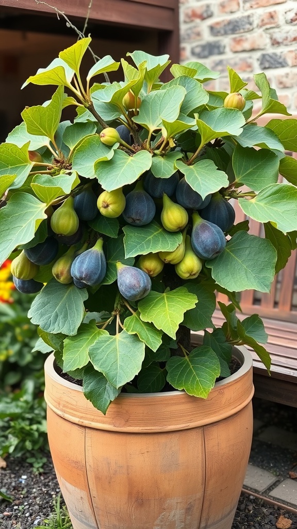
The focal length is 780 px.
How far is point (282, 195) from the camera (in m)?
1.250
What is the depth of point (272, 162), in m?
1.315
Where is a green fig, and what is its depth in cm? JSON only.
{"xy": [188, 263], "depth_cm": 128.4}
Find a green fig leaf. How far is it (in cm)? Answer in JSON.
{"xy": [245, 263], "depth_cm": 128.8}
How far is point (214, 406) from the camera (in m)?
1.344
